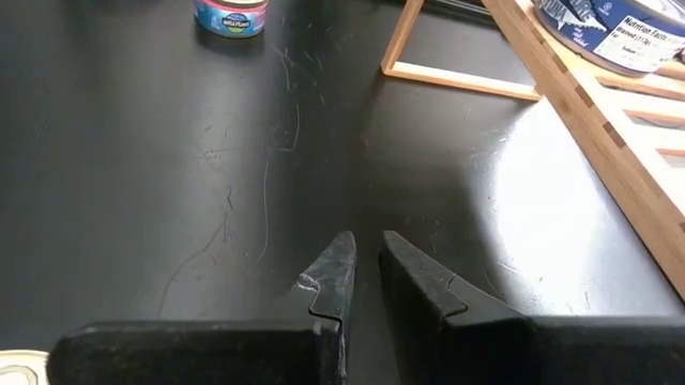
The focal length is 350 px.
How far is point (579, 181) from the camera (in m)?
0.419
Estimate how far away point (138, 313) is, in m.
0.212
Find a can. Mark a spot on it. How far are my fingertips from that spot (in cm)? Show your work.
Where the fingertips would meet: pixel (374, 250), depth ≈ 10.9 cm
Can: pixel (233, 19), depth ≈ 37.5 cm
Ahead = object depth − fingertip depth = 37.5 − 10.9 = 26.6 cm
Right of the fingertips ≈ -12.6 cm
Down from the fingertips ≈ -20.3 cm
Distance = √(ahead² + right² + down²) = √(26.6² + (-12.6)² + (-20.3)²) = 35.8 cm
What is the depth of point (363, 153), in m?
0.345
